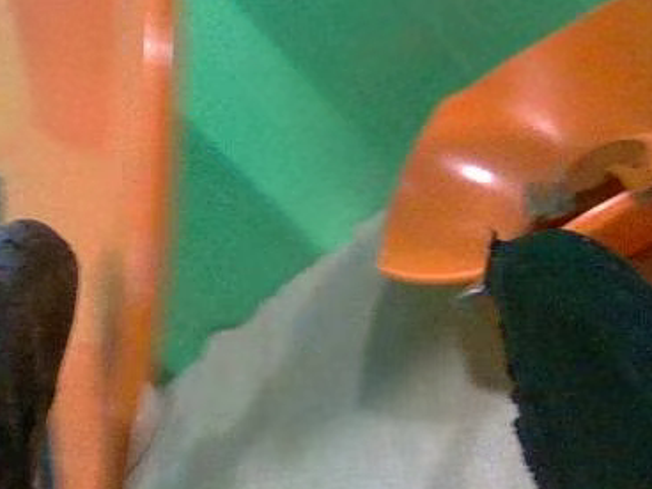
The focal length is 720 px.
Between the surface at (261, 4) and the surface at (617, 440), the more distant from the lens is the surface at (261, 4).
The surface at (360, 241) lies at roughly 566 mm from the camera.
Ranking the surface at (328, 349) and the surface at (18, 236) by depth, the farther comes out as the surface at (328, 349).
